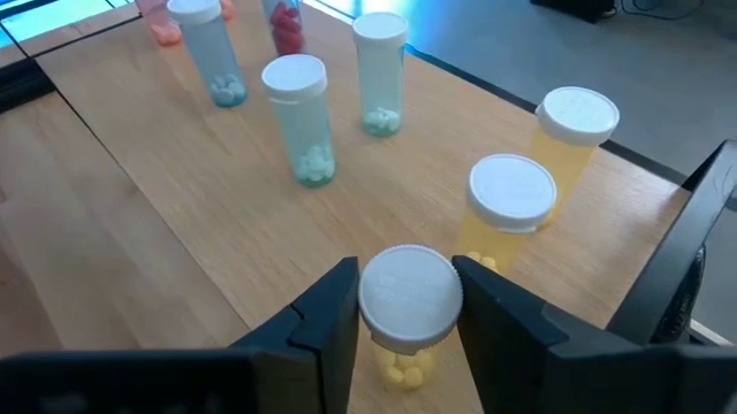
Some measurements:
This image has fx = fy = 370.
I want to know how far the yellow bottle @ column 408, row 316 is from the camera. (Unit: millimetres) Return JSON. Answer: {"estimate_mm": 88}
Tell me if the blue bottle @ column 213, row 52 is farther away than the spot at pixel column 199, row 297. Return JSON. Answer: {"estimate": false}
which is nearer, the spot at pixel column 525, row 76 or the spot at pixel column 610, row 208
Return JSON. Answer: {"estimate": "spot at pixel column 610, row 208"}
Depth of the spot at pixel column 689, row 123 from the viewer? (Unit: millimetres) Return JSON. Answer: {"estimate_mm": 1656}
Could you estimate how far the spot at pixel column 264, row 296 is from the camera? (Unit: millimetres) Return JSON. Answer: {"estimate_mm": 159}
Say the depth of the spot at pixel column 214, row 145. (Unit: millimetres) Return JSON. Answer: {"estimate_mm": 218}
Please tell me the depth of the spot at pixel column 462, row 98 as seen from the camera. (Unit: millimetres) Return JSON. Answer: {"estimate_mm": 243}
